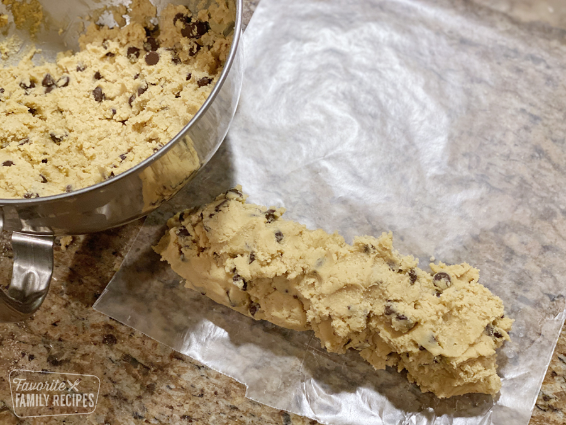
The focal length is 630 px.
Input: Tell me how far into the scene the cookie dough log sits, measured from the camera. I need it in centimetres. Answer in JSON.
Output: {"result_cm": 41.5}
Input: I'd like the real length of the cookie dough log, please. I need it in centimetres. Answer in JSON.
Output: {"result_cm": 23.5}
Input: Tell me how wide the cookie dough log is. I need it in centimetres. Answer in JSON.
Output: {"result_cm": 7.8}
